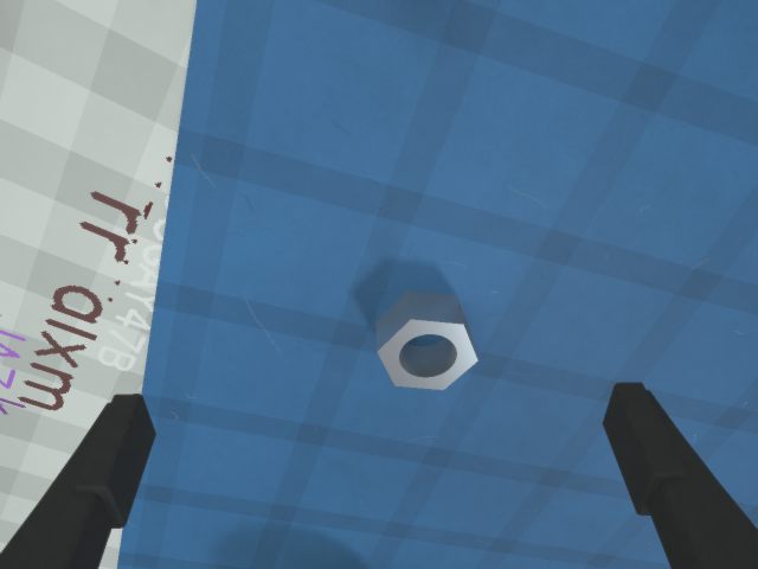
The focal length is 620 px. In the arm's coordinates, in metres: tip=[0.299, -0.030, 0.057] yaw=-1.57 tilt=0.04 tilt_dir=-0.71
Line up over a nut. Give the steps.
Nut: pixel (430, 358)
Spot straight below the gripper: (369, 235)
Error right in the image ≈ 0.018 m
Error up in the image ≈ -0.041 m
Image right, in the arm's axes = (cos(yaw), sin(yaw)) = (cos(-1.57), sin(-1.57)) = (0.001, -1.000)
Image up, in the arm's axes = (-sin(yaw), cos(yaw)) = (1.000, 0.001)
Move = error right × image right + error up × image up = 0.018 × (0.001, -1.000) + (-0.041) × (1.000, 0.001) = (-0.041, -0.018) m
Goal = tip + move = (0.299, -0.030) + (-0.041, -0.018) = (0.258, -0.048) m
Length of the move = √((-0.041)² + (-0.018)²) = 0.045 m
Lined up to begin with (within 0.02 m)? 0.045 ≥ 0.02, so no
